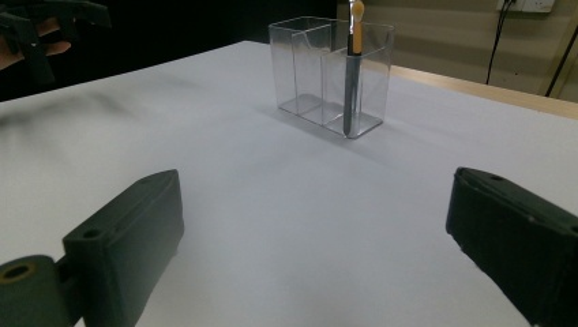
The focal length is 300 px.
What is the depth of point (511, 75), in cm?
123.1
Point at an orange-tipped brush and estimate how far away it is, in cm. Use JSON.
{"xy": [355, 26], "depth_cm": 22.9}
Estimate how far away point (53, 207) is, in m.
0.254
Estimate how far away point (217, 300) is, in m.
0.172
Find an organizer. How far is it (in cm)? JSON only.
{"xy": [331, 72], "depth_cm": 28.4}
